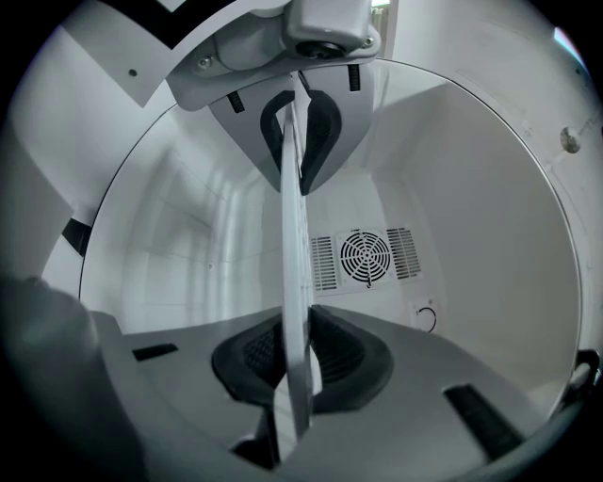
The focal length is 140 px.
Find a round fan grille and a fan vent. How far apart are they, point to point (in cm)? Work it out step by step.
Round fan grille: pixel (365, 253), depth: about 22.9 cm
Fan vent: pixel (400, 238), depth: about 23.0 cm
Offset across the image: about 7.7 cm
Depth offset = 23.0 - 22.9 = 0.1 cm
Distance = sqrt(offset across the image^2 + depth offset^2) = sqrt(7.7^2 + 0.1^2) = 7.7 cm
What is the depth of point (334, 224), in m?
0.252
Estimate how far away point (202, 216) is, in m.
0.213
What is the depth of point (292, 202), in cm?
9.4
